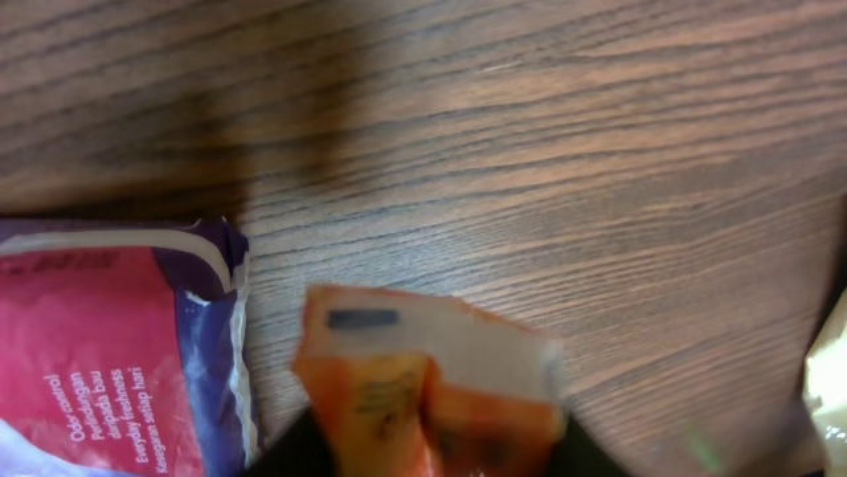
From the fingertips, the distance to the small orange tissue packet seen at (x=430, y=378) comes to 24 millimetres.
